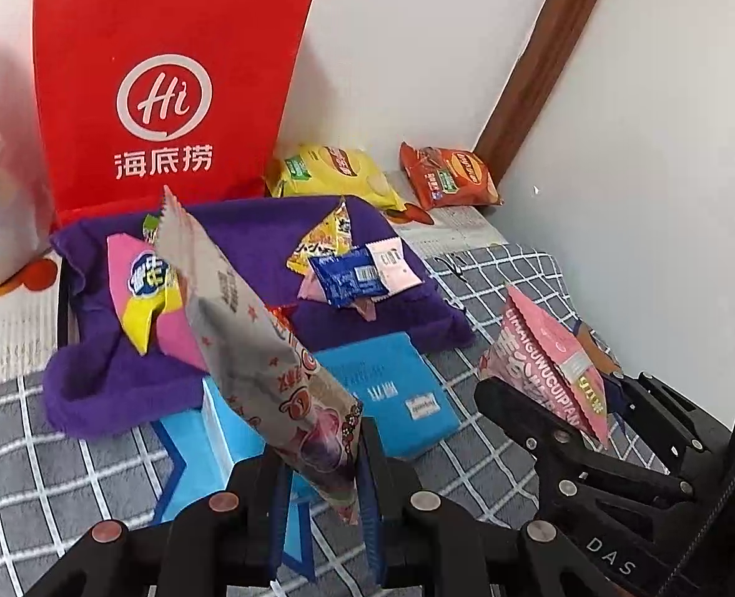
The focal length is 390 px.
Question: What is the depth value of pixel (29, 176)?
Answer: 0.253 m

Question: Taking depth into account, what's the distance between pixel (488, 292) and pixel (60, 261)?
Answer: 0.487 m

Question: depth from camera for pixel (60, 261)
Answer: 0.296 m

